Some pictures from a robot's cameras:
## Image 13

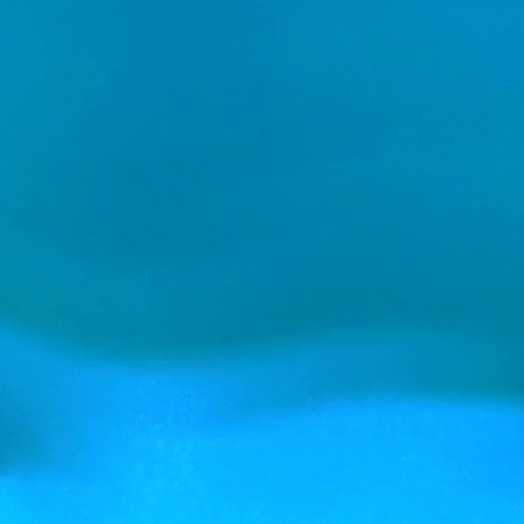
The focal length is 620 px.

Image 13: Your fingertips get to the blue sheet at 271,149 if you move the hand 0.1cm left, 4.8cm up and 0.0cm back.
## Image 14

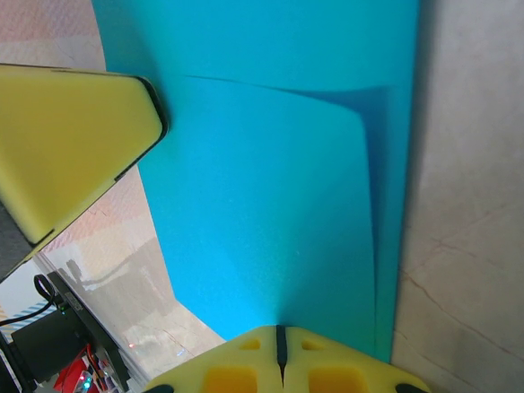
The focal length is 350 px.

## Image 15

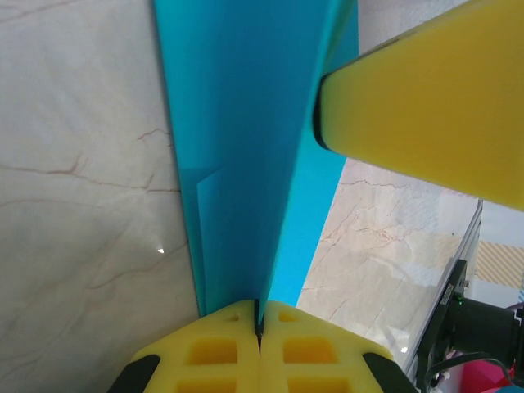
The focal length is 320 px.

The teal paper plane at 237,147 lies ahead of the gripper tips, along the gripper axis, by 0.7cm.
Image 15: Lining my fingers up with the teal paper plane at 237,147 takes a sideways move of 0.5cm left.
